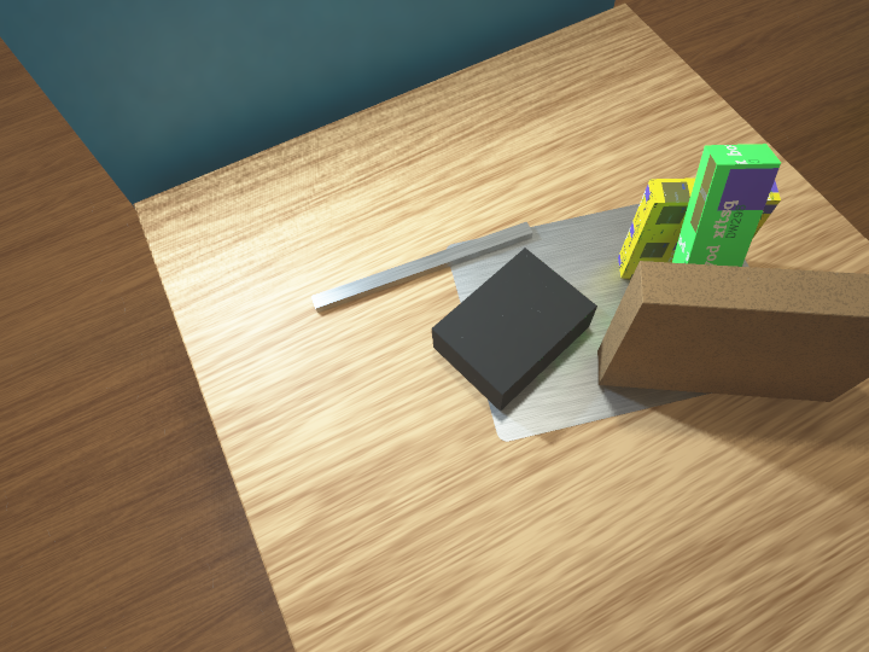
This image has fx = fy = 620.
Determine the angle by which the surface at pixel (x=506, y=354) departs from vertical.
about 90°
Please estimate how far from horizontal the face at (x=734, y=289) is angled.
about 0°
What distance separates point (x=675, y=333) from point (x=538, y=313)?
about 15.8cm
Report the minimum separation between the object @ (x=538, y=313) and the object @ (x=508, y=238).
about 4.0cm
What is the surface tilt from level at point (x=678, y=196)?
about 2°
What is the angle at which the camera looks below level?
about 64°
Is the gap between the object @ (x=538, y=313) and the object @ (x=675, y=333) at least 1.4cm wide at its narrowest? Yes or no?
yes
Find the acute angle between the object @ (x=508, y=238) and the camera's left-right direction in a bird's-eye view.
about 21°
